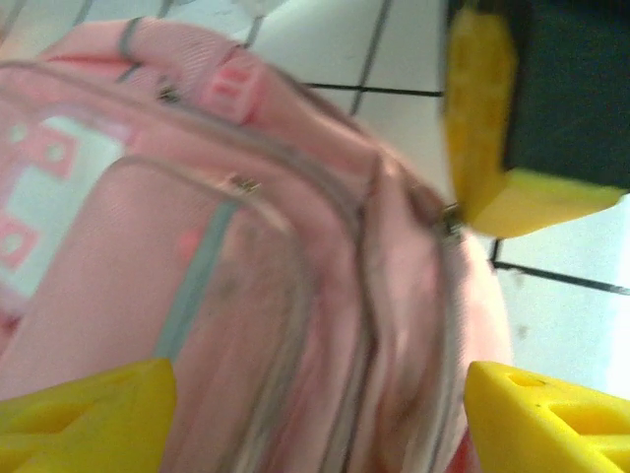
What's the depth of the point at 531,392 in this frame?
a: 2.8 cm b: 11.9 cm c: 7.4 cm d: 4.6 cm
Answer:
c: 7.4 cm
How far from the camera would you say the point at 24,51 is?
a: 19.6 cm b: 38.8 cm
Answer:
b: 38.8 cm
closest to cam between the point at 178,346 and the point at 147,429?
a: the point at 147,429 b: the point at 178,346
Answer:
a: the point at 147,429
